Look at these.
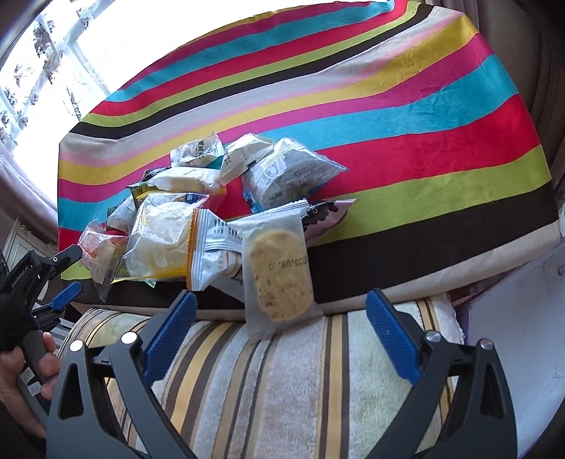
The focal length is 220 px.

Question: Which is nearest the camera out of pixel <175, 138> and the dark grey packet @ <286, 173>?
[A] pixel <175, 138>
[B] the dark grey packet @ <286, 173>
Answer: [B]

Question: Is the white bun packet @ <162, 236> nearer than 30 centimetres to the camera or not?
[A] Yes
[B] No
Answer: [A]

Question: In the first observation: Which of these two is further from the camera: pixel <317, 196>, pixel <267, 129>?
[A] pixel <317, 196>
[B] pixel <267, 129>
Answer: [B]

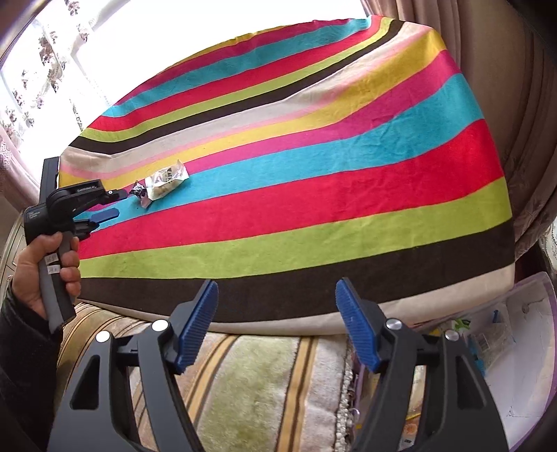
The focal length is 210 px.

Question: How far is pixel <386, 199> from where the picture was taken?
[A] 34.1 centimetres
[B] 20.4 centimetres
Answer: [B]

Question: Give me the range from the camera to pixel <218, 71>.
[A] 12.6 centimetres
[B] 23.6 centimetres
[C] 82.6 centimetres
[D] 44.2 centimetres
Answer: [D]

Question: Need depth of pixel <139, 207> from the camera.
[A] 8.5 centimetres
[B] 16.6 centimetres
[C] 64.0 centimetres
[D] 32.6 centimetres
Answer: [D]

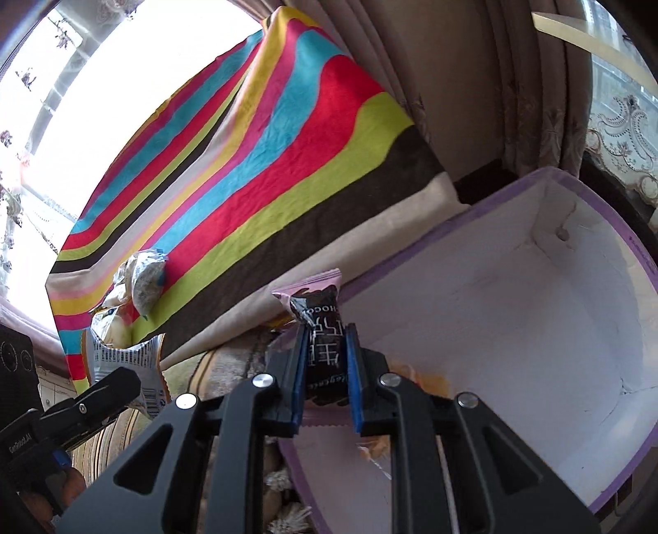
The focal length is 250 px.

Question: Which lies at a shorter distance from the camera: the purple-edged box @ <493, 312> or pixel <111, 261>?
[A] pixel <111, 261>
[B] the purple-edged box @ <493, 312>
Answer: [B]

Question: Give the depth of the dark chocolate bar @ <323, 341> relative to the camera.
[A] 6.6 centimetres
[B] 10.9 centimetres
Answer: [B]

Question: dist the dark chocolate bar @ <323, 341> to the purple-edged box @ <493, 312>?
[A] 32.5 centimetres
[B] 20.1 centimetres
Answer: [B]

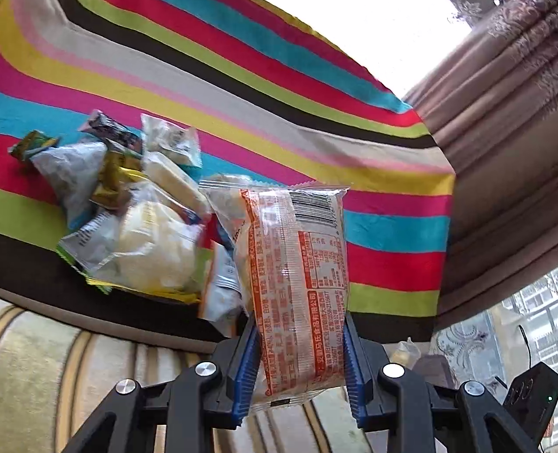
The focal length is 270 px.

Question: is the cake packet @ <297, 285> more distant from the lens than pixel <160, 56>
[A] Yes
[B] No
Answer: [B]

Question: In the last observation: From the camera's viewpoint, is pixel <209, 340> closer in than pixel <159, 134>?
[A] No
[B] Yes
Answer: [B]

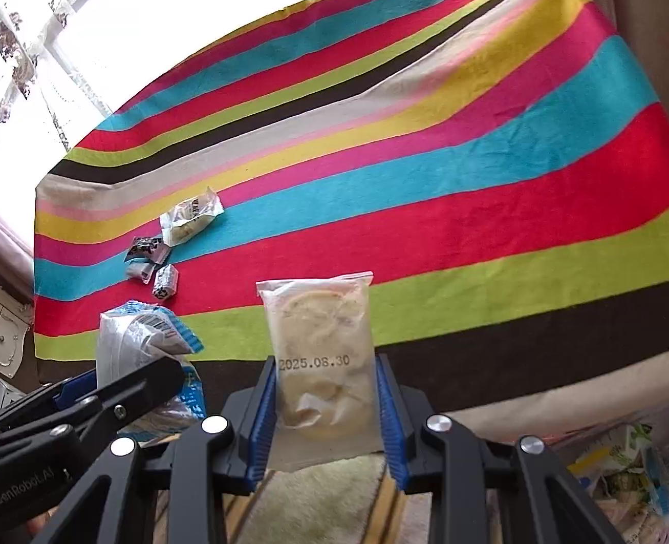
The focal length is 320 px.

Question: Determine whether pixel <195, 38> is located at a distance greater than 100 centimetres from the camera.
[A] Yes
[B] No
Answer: [B]

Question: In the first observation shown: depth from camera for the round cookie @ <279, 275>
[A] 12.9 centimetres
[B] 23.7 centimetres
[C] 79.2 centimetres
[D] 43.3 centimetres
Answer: [A]

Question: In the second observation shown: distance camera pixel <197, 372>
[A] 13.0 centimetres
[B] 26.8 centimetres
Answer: [A]

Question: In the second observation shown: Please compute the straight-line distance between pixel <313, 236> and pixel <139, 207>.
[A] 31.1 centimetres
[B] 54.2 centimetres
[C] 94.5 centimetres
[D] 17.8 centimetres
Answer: [A]

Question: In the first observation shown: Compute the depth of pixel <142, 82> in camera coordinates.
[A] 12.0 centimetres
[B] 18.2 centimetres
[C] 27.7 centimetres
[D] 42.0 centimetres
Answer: [D]

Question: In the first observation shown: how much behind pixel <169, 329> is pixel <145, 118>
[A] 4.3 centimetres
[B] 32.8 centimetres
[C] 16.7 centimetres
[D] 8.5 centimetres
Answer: [B]

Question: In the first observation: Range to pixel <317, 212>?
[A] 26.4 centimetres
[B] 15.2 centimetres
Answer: [B]

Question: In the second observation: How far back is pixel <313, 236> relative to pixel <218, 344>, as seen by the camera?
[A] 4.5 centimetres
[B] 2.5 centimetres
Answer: [A]

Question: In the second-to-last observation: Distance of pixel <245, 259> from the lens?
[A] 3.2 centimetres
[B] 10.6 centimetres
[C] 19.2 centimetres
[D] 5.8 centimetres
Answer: [B]

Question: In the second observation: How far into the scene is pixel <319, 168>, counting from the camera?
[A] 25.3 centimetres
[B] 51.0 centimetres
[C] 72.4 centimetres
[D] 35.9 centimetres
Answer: [A]

